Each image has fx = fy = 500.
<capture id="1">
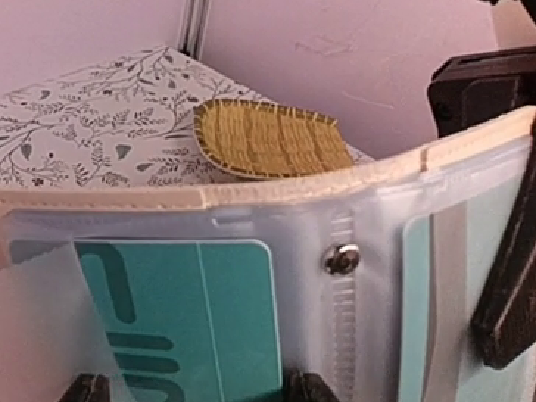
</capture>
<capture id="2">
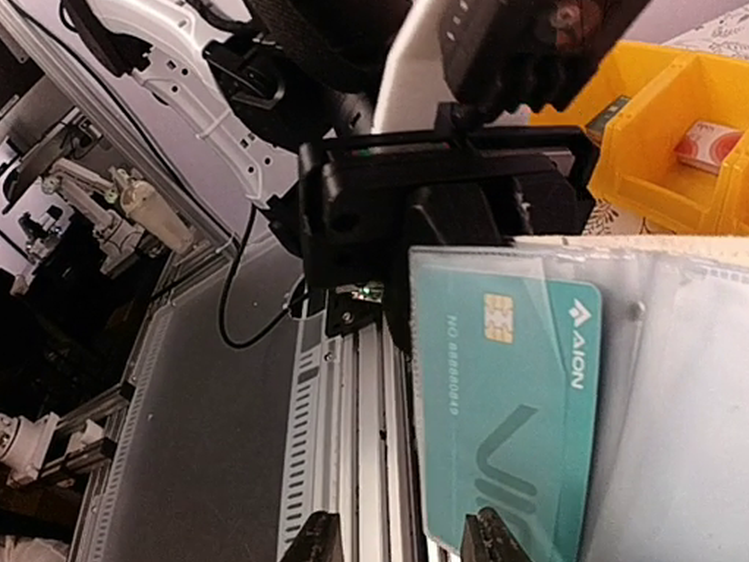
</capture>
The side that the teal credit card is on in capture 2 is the right.
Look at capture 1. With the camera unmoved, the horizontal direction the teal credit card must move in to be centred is right.
